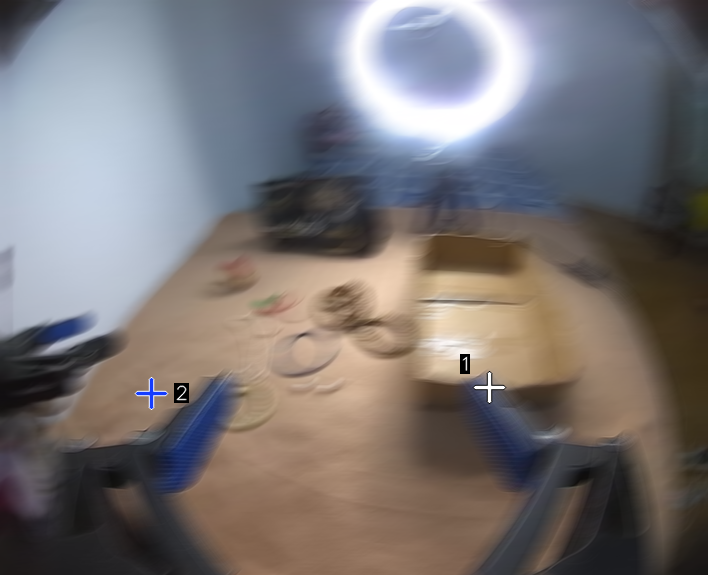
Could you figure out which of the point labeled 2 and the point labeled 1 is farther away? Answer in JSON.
{"answer": "point labeled 2"}
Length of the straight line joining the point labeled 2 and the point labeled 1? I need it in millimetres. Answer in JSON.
{"answer_mm": 433}
